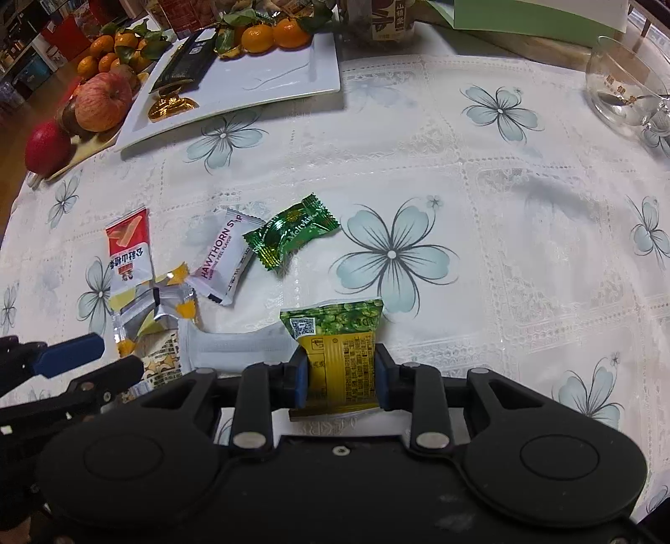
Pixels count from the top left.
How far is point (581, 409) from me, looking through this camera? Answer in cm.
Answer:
Approximately 15.1 cm.
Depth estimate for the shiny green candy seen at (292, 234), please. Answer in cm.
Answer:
I'd say 19.7 cm.
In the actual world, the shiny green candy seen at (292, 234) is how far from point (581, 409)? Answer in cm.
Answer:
I get 23.1 cm.
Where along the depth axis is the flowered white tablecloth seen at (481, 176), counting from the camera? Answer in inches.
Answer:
The flowered white tablecloth seen at (481, 176) sits about 8.4 in away.
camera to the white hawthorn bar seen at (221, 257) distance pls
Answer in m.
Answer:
Depth: 0.197 m.
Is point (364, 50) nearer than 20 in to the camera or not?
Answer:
yes
